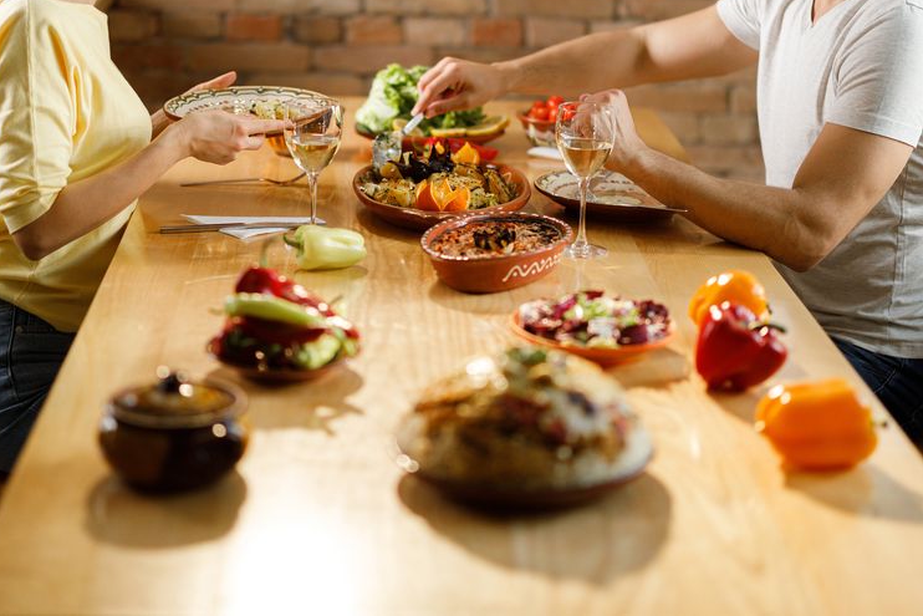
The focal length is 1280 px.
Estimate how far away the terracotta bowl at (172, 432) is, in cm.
111.6
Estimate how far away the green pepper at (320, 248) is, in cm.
174.2
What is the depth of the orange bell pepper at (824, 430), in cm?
119.4
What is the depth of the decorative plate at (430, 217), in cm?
195.3
